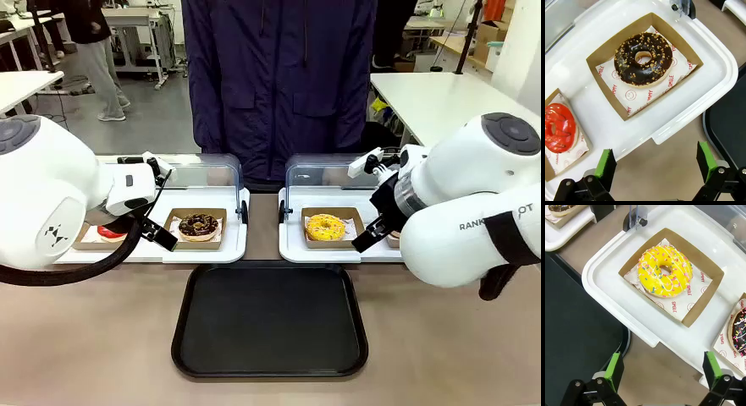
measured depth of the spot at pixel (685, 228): 26.8 centimeters
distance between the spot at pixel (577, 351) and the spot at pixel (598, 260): 15.9 centimeters
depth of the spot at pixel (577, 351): 24.6 centimeters
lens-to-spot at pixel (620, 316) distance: 21.7 centimeters
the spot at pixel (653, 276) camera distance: 21.7 centimeters
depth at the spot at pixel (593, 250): 26.9 centimeters
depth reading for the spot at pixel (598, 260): 22.8 centimeters
